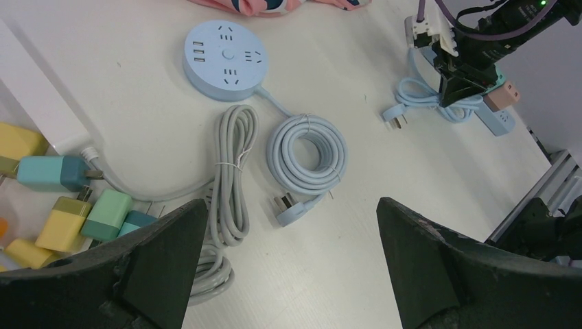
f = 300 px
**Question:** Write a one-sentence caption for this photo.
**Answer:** A robot gripper hovers over a pale table scattered with power strips and bundled cords.

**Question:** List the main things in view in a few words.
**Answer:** Round blue power strip, white strip, bundled cords, colored blocks, pinkish cloth, black grippers

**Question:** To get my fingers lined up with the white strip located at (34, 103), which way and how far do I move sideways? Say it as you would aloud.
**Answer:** Left: two hundred thirty-five millimetres.

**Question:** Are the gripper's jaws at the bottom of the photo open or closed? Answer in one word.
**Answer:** Open

